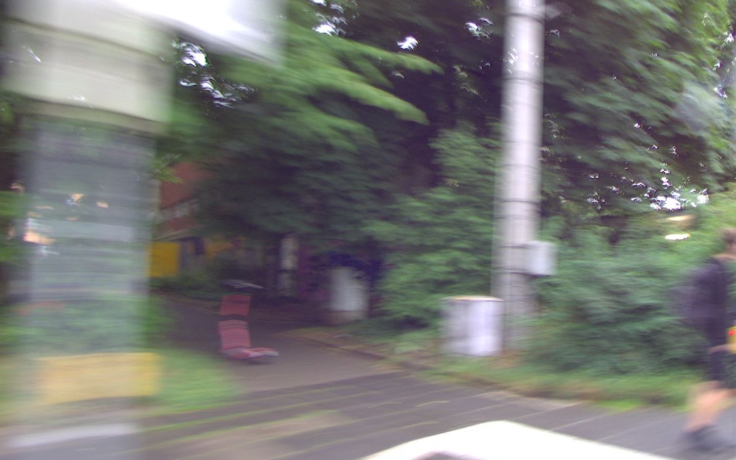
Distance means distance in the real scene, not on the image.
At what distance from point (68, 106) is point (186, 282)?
69.0ft

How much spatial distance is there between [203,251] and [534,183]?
28309mm

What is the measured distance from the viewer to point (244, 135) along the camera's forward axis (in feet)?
41.4

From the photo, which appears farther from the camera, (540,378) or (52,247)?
(52,247)

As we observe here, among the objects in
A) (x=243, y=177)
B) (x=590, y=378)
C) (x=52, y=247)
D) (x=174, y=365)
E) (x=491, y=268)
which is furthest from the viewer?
(x=243, y=177)

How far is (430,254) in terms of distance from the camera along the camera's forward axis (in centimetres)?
1153

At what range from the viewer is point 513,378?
7434 millimetres

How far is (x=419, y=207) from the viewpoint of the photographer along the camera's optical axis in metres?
11.7

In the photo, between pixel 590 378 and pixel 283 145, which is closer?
pixel 590 378

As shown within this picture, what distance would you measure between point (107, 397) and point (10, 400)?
0.86m

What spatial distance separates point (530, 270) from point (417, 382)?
283cm

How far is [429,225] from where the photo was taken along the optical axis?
11962 millimetres

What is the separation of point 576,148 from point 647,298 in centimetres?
494

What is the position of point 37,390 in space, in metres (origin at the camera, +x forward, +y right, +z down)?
(6.80, -3.33, 1.59)

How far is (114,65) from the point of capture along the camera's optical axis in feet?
9.52

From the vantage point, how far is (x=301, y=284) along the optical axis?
24.0m

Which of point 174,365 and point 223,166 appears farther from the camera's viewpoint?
point 223,166

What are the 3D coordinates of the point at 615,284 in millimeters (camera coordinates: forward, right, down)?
(7608, 3051, 634)

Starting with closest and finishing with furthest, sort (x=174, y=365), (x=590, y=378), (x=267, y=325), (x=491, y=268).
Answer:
(x=590, y=378)
(x=174, y=365)
(x=491, y=268)
(x=267, y=325)

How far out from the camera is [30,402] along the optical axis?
6.61m

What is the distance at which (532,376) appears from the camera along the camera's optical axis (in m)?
7.35

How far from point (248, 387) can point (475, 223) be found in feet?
17.8

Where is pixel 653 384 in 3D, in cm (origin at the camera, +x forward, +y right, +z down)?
(692, 325, 168)
